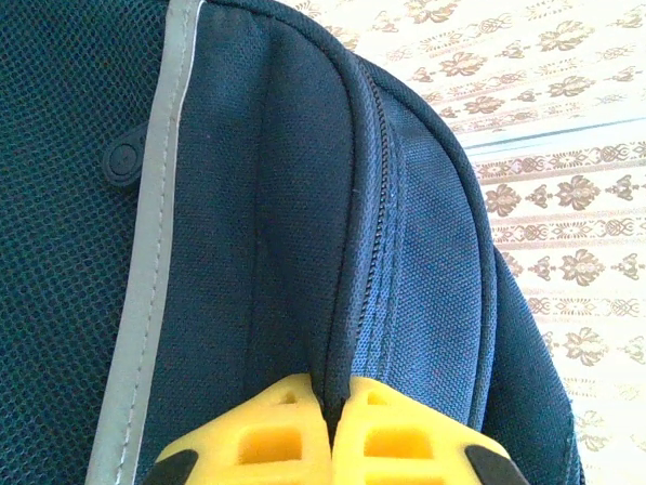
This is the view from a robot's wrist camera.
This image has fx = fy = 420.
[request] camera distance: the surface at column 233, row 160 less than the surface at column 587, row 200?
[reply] Yes.
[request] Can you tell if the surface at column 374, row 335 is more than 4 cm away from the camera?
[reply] Yes.
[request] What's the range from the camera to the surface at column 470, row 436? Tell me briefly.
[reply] The depth of the surface at column 470, row 436 is 6.6 cm.
